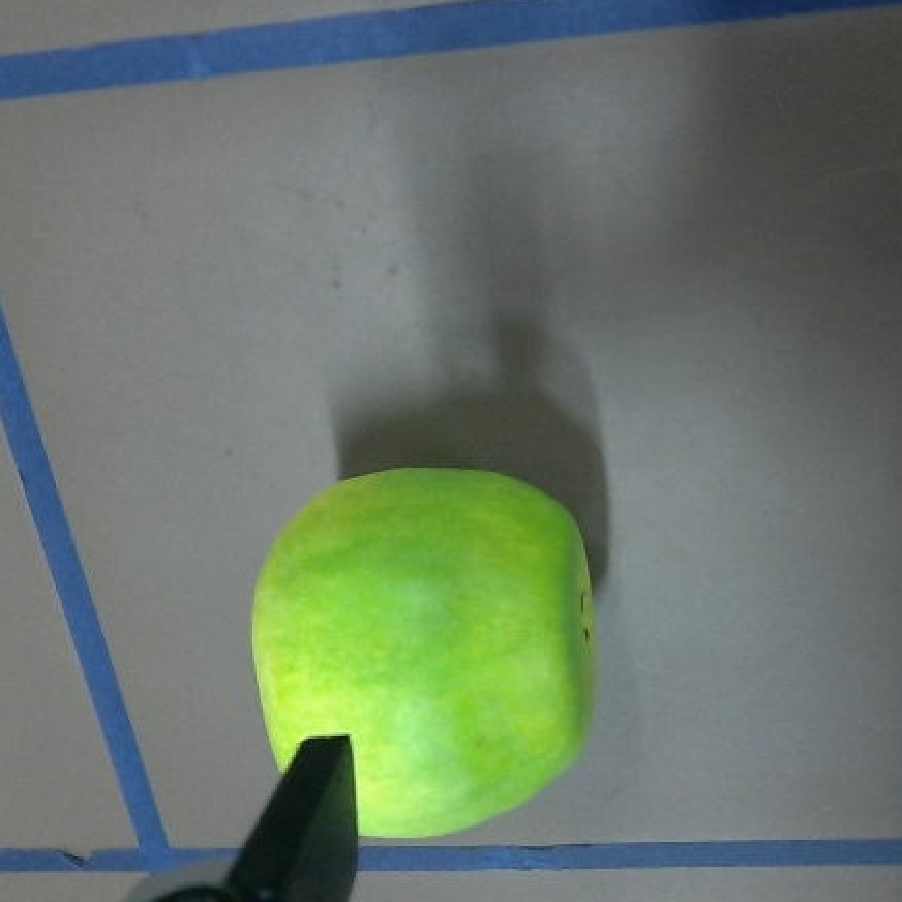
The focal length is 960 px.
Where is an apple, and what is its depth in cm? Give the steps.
Pixel: (425, 596)
Edges: (423, 468), (423, 836)
Apparent size = 836 - 468 = 368 px
Real size: about 7.6 cm
Depth = focal length * real size / apparent size = 960 * 7.6 / 368 = 19.8 cm
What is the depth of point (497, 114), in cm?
21.7
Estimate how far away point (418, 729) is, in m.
0.185
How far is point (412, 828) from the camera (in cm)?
19.4
